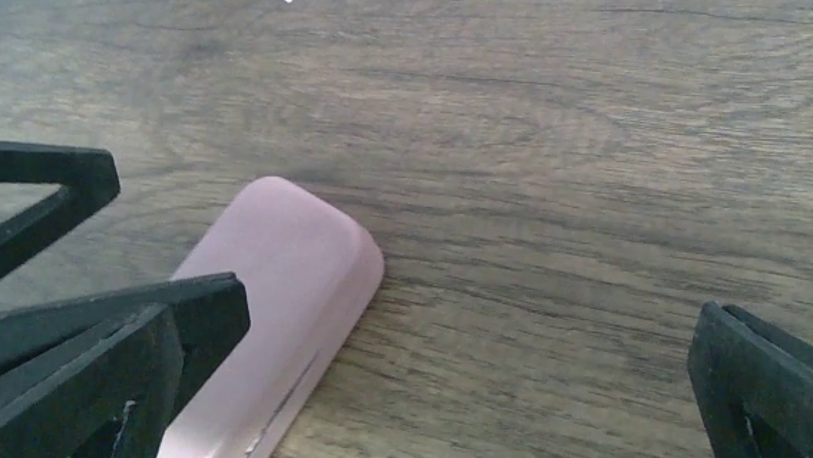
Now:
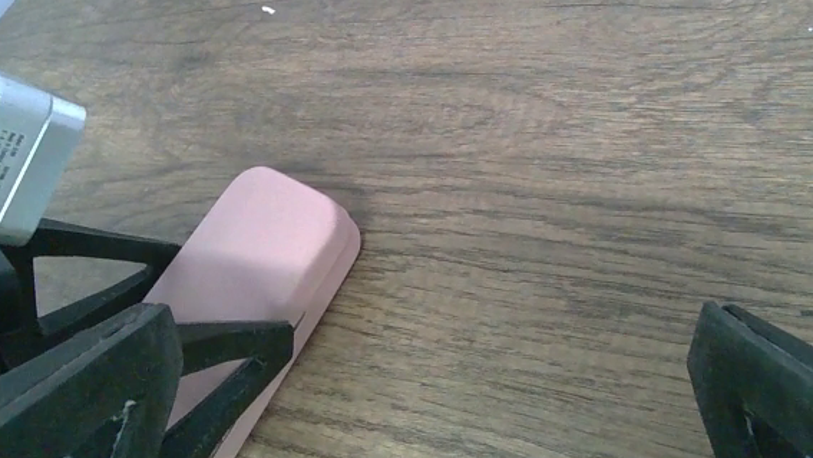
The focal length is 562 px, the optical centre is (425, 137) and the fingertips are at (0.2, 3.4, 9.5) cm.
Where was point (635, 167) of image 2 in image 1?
[707, 202]
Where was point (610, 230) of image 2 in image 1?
[678, 275]
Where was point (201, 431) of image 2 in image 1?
out of view
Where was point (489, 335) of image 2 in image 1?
[533, 391]
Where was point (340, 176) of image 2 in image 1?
[361, 190]
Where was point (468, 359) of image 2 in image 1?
[507, 418]
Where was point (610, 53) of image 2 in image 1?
[674, 67]
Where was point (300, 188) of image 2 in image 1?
[316, 204]
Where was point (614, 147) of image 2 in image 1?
[681, 176]
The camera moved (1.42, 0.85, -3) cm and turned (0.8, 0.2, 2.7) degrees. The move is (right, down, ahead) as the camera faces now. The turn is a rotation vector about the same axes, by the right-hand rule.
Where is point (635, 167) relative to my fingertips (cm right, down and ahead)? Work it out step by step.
Same point in image 1: (707, 202)
Lens distortion: small
Without the rotation = (707, 202) rotated by (-0.8, -0.2, -2.7) degrees = (708, 197)
Shift in x = 708 - 635 = 73 px
Pixels from centre = 708 - 425 = 283 px
Depth = (focal length * move right - pixels from centre * move ahead) / shift = (562 * 1.42 - 283 * (-3)) / 73 = (798.04 - (-849)) / 73 = 1647.04 / 73 = 22.6 cm
Right of the camera = (x - centre x) * depth / focal length = (635 - 425) * 22.6 / 562 = 8.4 cm
Down from the camera = (y - centre y) * depth / focal length = (167 - 137) * 22.6 / 562 = 1.2 cm
Offset = (right, down, depth) - fingertips = (8.4, 1.2, 22.6) - (0.2, 3.4, 9.5) = (8.2, -2.2, 13.1) cm
Between the fingers? no
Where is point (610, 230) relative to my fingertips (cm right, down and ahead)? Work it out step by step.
Same point in image 1: (678, 275)
Lens distortion: small
Without the rotation = (678, 275) rotated by (-0.8, -0.2, -2.7) degrees = (683, 271)
Shift in x = 683 - 610 = 73 px
Pixels from centre = 683 - 425 = 258 px
Depth = (focal length * move right - pixels from centre * move ahead) / shift = (562 * 1.42 - 258 * (-3)) / 73 = (798.04 - (-774)) / 73 = 1572.04 / 73 = 21.5 cm
Right of the camera = (x - centre x) * depth / focal length = (610 - 425) * 21.5 / 562 = 7.1 cm
Down from the camera = (y - centre y) * depth / focal length = (230 - 137) * 21.5 / 562 = 3.6 cm
Offset = (right, down, depth) - fingertips = (7.1, 3.6, 21.5) - (0.2, 3.4, 9.5) = (6.9, 0.2, 12.0) cm
Between the fingers? no
